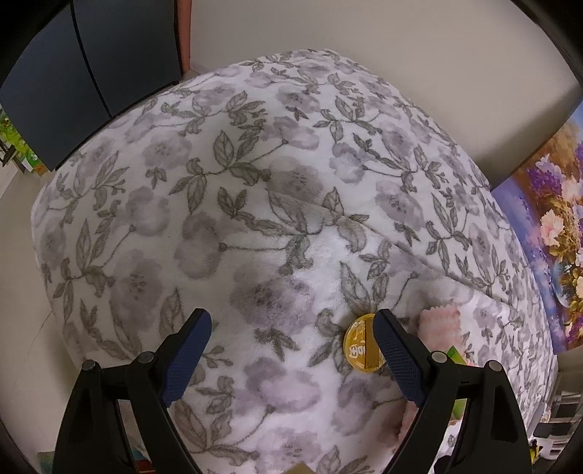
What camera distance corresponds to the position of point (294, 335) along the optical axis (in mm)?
181

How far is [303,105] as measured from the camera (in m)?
0.272

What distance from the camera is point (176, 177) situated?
20.8cm

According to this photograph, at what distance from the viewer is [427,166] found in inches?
10.99

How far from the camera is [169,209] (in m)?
0.197

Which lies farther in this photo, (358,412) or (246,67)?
(246,67)

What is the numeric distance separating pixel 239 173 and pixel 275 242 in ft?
0.276

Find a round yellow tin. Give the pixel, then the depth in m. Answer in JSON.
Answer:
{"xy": [358, 344], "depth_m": 0.171}

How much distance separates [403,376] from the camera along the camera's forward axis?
0.074 meters

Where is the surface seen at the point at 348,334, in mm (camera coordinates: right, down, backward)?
(49, 70, -175)

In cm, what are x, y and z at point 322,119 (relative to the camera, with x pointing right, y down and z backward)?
(4.4, -18.0, -26.8)

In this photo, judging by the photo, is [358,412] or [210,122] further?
[210,122]

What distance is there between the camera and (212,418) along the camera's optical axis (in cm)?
14.6

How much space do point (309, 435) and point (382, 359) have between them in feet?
0.322

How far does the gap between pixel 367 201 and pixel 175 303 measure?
0.222 m

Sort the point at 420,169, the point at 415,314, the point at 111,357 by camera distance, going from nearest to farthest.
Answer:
1. the point at 111,357
2. the point at 415,314
3. the point at 420,169

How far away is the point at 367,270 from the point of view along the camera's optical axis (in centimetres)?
21.1

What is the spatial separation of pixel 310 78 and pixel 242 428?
1.600 feet
